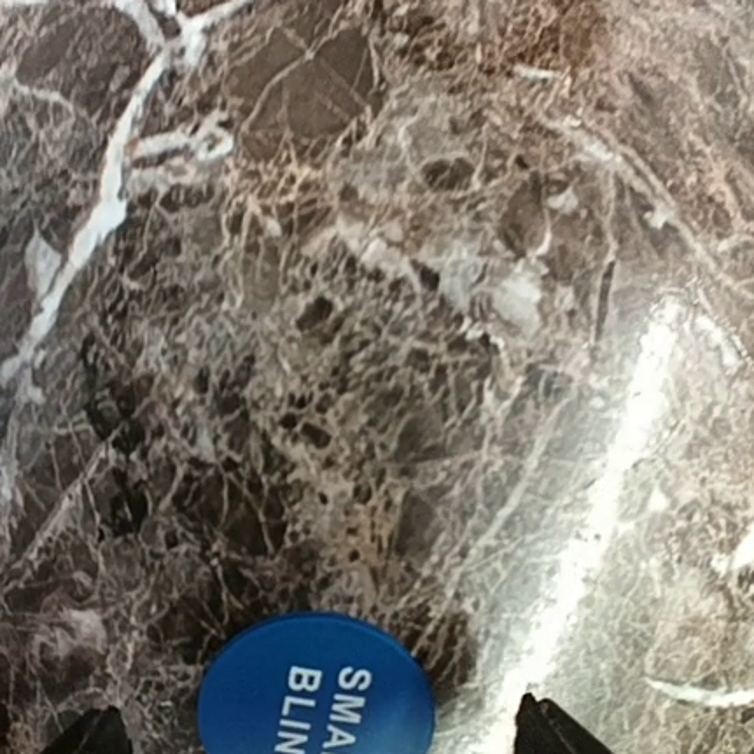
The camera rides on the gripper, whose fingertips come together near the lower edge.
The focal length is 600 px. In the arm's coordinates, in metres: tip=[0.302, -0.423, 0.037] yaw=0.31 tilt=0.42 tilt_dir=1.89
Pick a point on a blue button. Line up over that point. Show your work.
Blue button: at (315, 704)
Where the gripper would land: (321, 696)
Offset right in the picture ~ -0.002 m
Offset up in the picture ~ -0.002 m
Picture right, in the arm's axes = (cos(yaw), sin(yaw)) = (cos(0.31), sin(0.31)) = (0.952, 0.305)
Picture up, in the arm's axes = (-sin(yaw), cos(yaw)) = (-0.305, 0.952)
Move = offset right * picture right + offset up * picture up = -0.002 * (0.952, 0.305) + (-0.002) * (-0.305, 0.952) = (-0.001, -0.003) m
New position = tip + move = (0.302, -0.423) + (-0.001, -0.003) = (0.301, -0.426) m
Distance to move = sqrt((-0.001)**2 + (-0.003)**2) = 0.003 m
Already lined up (within 0.02 m)? 0.003 < 0.02, so yes
